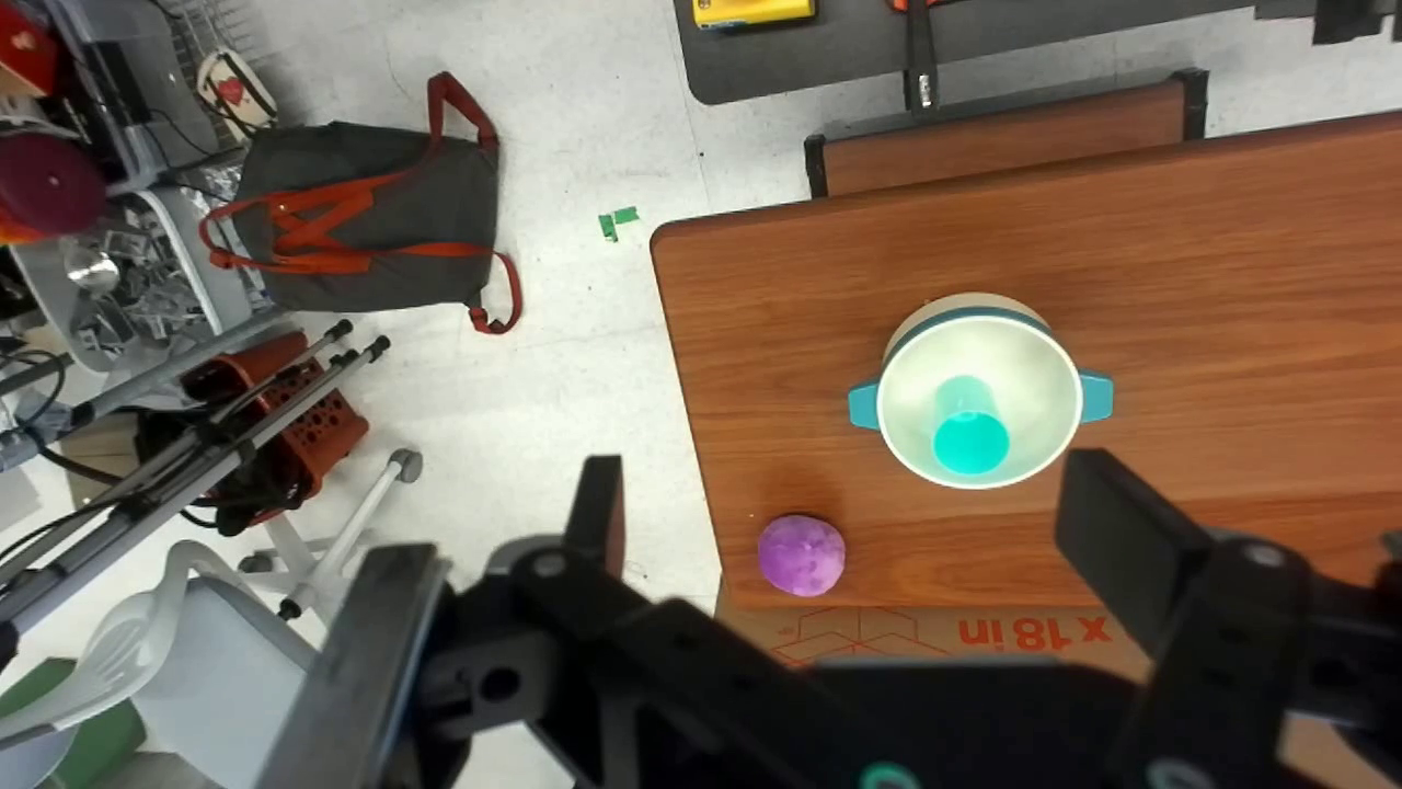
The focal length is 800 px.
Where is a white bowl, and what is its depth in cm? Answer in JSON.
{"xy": [909, 455], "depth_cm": 55.1}
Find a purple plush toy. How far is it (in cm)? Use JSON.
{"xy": [803, 557], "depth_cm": 61.7}
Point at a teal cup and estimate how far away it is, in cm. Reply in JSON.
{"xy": [973, 443], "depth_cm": 52.4}
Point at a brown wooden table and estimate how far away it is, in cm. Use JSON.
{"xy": [1227, 252], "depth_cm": 50.2}
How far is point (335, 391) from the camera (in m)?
1.655
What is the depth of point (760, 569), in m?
0.700
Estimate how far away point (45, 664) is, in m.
2.174
